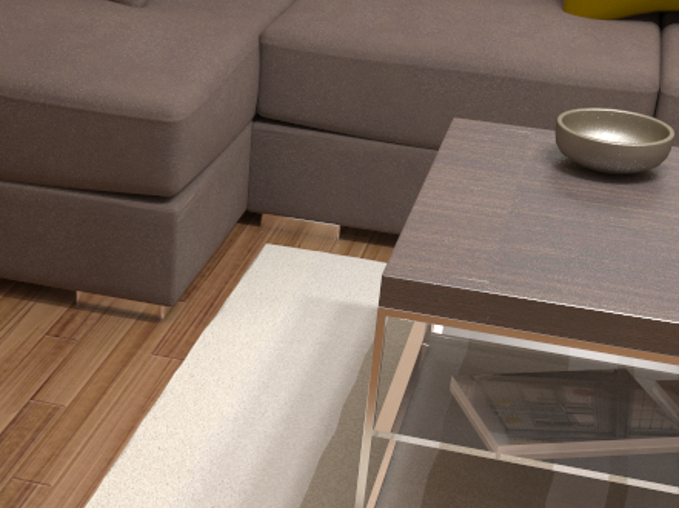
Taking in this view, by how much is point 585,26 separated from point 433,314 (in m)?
1.74

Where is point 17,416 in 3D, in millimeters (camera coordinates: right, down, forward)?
(-660, 333, 2746)

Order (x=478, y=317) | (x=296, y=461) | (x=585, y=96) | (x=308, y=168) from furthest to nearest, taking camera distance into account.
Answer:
(x=308, y=168) → (x=585, y=96) → (x=296, y=461) → (x=478, y=317)

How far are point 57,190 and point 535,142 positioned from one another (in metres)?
1.07

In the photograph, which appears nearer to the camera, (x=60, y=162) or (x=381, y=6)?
(x=60, y=162)

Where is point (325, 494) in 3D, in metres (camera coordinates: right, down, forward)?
(-0.03, 0.46, 2.57)

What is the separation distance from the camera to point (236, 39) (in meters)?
3.43

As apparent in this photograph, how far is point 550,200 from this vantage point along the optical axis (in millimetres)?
2544

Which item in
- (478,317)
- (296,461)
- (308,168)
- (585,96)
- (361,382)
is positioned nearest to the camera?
(478,317)

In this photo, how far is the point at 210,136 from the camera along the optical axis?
318 cm

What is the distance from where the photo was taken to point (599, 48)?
3.55 metres

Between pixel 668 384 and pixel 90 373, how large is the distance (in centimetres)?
121

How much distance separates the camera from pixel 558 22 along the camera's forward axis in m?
3.72

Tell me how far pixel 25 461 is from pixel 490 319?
990 mm

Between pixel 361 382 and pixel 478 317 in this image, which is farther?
pixel 361 382

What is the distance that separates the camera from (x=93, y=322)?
10.4 feet

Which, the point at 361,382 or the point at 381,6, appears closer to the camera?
the point at 361,382

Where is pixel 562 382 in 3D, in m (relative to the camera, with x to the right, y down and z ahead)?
(0.40, 0.23, 2.49)

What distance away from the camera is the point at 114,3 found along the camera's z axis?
3.53m

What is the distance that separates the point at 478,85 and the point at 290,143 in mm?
514

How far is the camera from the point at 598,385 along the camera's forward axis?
2492mm

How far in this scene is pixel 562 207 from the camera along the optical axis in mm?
2521

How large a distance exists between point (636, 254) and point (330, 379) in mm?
873
